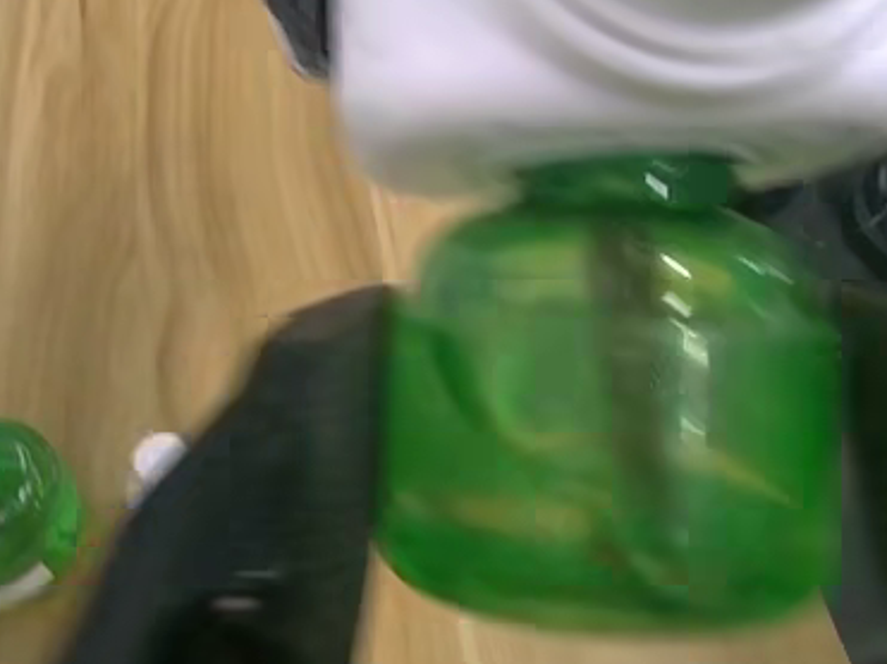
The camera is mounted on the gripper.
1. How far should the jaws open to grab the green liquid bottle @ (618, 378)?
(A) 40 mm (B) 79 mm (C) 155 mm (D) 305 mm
(A) 40 mm
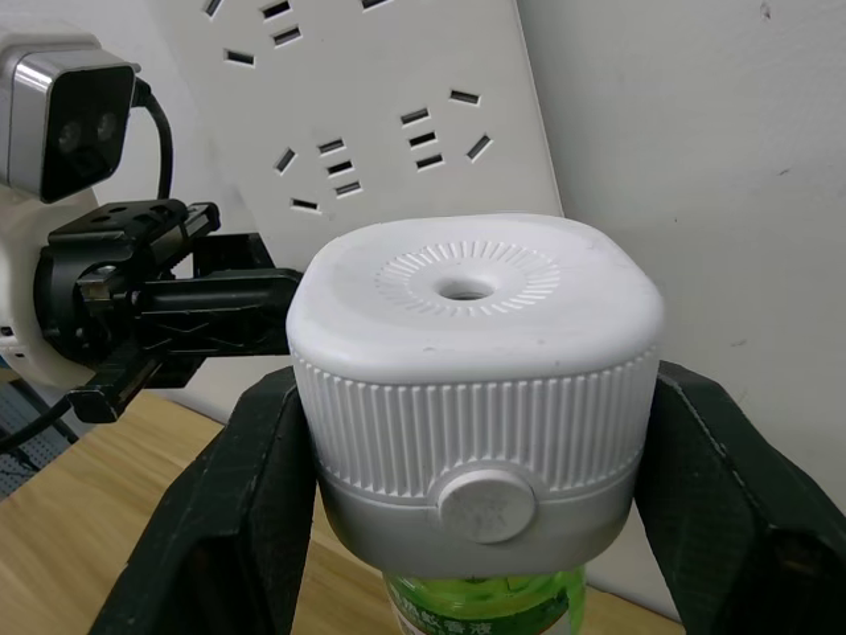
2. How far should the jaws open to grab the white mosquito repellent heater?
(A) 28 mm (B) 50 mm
(B) 50 mm
